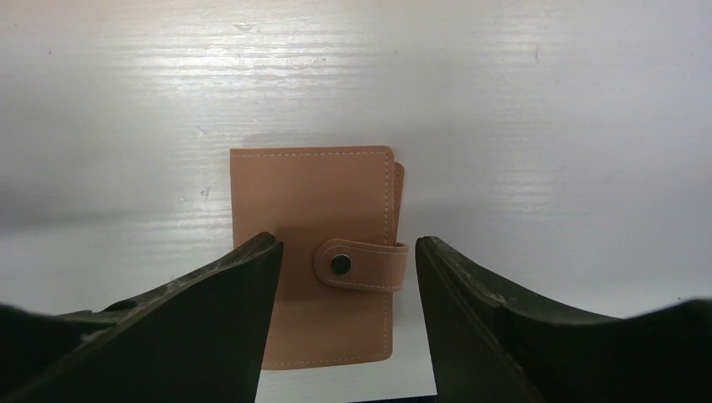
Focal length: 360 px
[request] Looking at this photo, what's the depth of the surface at (270, 366)? No need to be exact.
[reply] 18 centimeters
[request] Need depth of the surface at (100, 75) from the camera. No need to be exact.
[reply] 16 centimeters
[request] Find the real distance, not the image one, between the surface at (641, 72) and the surface at (80, 40). No need to be exact.
[reply] 26 centimeters
[request] Can you tell if the surface at (70, 305) is more than 30 centimeters away from the camera? Yes or no?
[reply] No
[request] Estimate the distance from the camera to the surface at (280, 106). No need to be exact.
[reply] 17 centimeters
